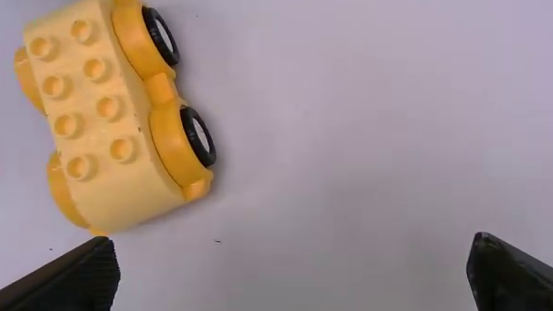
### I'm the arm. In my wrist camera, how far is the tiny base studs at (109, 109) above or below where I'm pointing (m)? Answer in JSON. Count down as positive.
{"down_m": -0.020}

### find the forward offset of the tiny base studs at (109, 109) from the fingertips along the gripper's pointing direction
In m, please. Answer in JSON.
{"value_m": 0.049}

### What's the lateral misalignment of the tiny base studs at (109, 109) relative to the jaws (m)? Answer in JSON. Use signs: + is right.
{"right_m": -0.065}

